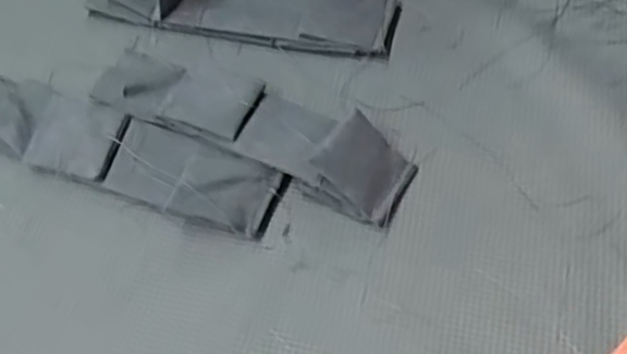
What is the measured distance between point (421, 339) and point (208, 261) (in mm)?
120

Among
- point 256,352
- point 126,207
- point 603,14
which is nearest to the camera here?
point 256,352

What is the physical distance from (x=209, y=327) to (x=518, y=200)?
0.180 meters

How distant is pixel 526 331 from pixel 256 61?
0.744 ft

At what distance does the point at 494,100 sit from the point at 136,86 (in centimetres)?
21.6

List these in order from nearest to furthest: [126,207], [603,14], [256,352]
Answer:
[256,352], [126,207], [603,14]

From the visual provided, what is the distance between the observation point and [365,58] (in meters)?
0.446

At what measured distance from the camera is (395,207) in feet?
1.295

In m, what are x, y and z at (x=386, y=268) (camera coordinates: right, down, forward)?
(0.039, 0.048, 0.379)

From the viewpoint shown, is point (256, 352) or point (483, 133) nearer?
point (256, 352)

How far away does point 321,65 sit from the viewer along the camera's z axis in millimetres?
448

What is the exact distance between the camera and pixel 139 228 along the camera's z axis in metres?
0.397

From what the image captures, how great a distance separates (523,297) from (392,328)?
0.068 m

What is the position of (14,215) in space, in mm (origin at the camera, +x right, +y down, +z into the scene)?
(-172, 22, 407)

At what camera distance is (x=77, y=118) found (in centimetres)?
41.8

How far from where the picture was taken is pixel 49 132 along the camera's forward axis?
421 mm

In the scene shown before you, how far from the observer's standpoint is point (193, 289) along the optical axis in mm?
379

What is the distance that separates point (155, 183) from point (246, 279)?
0.256 ft

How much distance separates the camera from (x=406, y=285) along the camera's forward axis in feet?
1.225

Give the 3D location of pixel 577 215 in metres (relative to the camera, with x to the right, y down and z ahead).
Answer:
(0.141, 0.020, 0.388)

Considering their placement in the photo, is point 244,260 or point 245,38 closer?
point 244,260

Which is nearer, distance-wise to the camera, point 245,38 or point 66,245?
point 66,245

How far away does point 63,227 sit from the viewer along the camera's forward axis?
1.318 ft
